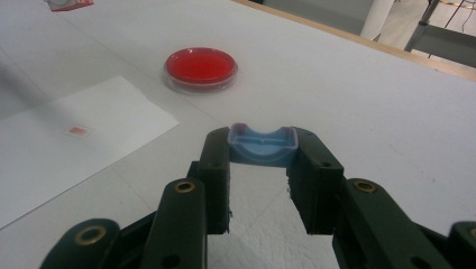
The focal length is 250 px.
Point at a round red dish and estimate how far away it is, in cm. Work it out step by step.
Location: (200, 67)
Opposite edges: (165, 68), (236, 68)
Apparent span = 236 − 165 = 71 px
Real span ≈ 7.4 cm
Distance from the camera = focal length × real span / apparent span = 250 × 7.4 / 71 = 26.1 cm
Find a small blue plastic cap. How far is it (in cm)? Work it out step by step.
Location: (258, 148)
Opposite edges: (229, 143), (297, 148)
Apparent span = √((297 − 229)² + (148 − 143)²) = 68 px
Real span ≈ 2.3 cm
Distance from the camera = focal length × real span / apparent span = 250 × 2.3 / 68 = 8.5 cm
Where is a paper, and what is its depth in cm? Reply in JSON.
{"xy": [66, 138], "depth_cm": 19.0}
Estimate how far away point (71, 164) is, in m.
0.173
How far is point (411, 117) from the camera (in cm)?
24.7
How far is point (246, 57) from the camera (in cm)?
31.6
